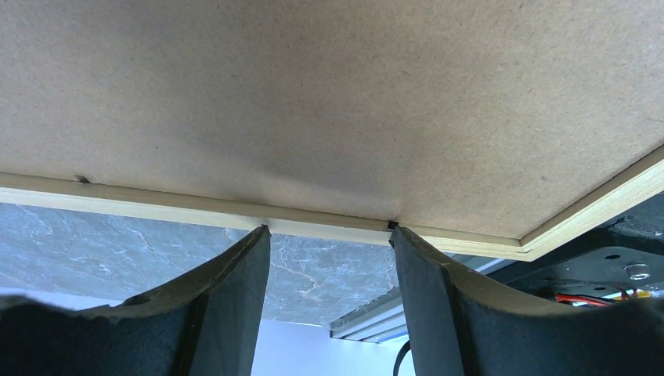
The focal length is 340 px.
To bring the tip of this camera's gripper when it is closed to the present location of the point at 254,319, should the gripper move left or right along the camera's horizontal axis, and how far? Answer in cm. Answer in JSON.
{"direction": "left", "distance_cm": 2.6}

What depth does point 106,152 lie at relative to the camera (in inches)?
4.81

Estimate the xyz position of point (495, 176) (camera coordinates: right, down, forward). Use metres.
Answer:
(0.055, -0.005, 0.118)

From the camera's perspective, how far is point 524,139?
3.96 inches

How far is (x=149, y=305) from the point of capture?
0.07m

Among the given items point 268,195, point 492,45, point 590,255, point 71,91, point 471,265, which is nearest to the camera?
point 492,45

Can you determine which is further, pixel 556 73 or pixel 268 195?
pixel 268 195

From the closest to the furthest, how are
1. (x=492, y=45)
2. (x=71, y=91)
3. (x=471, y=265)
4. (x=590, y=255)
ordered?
1. (x=492, y=45)
2. (x=71, y=91)
3. (x=590, y=255)
4. (x=471, y=265)

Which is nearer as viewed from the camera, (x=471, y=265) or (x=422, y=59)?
(x=422, y=59)

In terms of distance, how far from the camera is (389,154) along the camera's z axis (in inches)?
4.41

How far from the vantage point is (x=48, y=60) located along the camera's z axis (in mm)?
89

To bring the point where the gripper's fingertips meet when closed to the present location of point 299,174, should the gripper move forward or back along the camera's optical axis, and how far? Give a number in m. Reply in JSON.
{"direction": "back", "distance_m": 0.024}

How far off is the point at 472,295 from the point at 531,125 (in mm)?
53

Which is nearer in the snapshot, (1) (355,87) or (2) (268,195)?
(1) (355,87)

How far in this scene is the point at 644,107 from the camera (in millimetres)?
87

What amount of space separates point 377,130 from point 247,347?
0.08 meters

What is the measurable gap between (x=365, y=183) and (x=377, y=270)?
12.8 centimetres

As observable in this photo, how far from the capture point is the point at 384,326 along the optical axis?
39.4cm

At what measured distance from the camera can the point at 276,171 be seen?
125 millimetres

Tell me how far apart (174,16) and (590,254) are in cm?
19.5

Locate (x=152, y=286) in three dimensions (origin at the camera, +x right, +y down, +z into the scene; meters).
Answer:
(-0.174, 0.090, 0.316)

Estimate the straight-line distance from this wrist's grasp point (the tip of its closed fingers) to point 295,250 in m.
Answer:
0.07

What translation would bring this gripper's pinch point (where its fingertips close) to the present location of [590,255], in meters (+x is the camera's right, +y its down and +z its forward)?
(0.125, 0.014, 0.015)

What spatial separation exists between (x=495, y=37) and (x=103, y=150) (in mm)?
129

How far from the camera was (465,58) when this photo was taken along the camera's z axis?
0.261ft

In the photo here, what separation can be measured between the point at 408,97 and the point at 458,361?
0.212 feet

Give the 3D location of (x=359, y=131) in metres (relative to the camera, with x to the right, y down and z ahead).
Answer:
(0.007, -0.018, 0.104)
